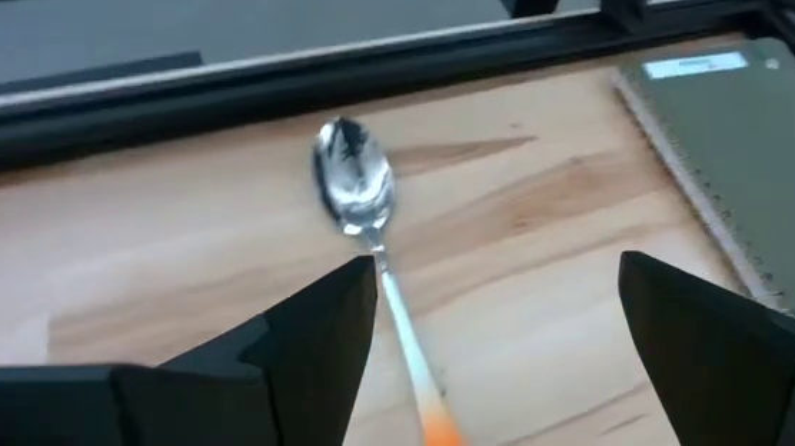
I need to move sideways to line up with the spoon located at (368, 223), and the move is two inches left.
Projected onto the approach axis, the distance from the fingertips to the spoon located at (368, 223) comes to three inches.
